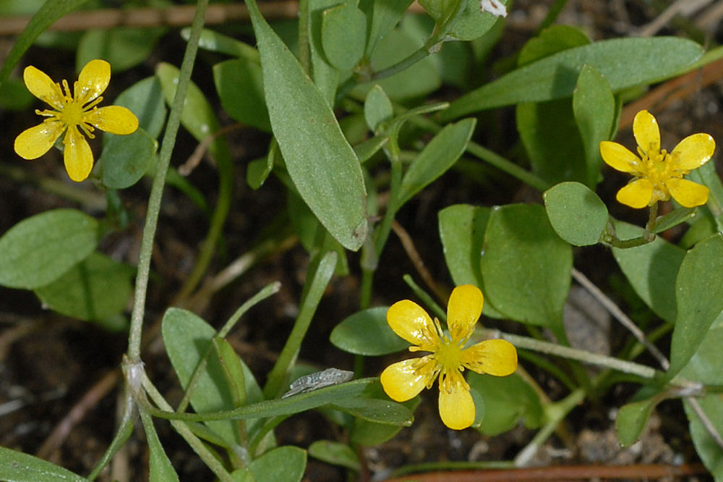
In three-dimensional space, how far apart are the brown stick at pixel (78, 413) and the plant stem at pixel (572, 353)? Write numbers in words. six centimetres
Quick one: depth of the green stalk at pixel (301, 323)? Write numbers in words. eleven centimetres
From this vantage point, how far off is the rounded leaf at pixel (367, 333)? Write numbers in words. eleven centimetres
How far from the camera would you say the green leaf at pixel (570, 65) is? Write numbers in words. eleven centimetres
